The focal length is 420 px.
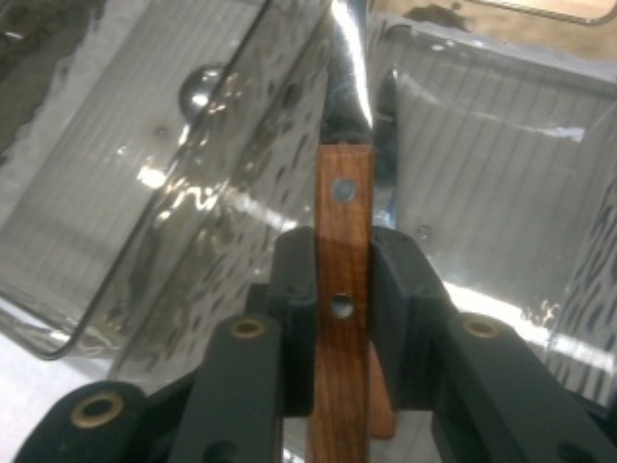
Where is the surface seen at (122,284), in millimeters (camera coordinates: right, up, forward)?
(-78, -22, 175)

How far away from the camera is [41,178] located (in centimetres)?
28.3

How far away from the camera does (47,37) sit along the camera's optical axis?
269mm

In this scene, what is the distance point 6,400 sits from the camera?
239 mm

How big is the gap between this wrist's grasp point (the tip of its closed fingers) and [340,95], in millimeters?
44

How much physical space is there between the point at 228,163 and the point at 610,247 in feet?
0.59

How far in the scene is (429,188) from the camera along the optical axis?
0.777ft

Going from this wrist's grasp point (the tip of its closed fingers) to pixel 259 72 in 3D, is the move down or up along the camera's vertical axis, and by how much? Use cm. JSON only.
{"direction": "up", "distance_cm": 8.9}

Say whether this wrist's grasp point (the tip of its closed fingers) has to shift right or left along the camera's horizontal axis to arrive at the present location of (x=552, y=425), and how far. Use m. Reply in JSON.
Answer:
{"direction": "right", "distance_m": 0.021}

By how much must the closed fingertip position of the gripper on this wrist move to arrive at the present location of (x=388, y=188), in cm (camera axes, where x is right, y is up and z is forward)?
(3.7, 3.1, 12.3)

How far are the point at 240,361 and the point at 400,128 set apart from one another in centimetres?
21.8

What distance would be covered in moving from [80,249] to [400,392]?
247 mm

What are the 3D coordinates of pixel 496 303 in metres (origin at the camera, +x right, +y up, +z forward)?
(0.095, -0.036, 0.212)

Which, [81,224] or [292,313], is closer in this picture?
[292,313]

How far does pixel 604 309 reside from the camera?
15.7 centimetres

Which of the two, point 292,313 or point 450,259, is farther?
point 450,259

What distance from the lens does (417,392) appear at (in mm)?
73

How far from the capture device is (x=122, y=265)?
17.0cm

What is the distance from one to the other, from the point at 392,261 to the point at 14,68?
285 mm

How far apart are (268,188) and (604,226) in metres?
0.16

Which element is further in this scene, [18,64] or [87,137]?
[87,137]

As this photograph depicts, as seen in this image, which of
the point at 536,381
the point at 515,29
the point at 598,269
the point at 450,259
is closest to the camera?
the point at 536,381

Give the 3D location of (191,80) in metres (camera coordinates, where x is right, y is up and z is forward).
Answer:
(-0.081, 0.105, 0.289)

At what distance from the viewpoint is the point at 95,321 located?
16.8 cm

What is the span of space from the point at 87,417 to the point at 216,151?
0.16 metres

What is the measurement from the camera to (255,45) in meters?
0.20

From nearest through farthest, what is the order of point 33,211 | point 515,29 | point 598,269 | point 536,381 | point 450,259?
point 536,381 → point 598,269 → point 450,259 → point 515,29 → point 33,211
